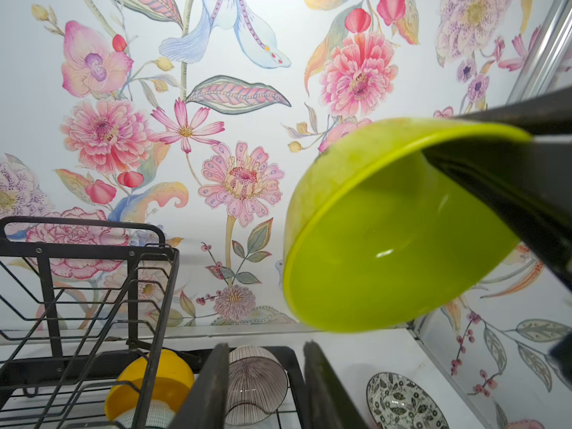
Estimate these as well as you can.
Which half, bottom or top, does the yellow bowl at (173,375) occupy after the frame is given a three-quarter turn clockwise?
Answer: bottom
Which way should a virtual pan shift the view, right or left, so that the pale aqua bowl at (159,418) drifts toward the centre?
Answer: left
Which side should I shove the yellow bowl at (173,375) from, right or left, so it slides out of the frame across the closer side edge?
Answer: right
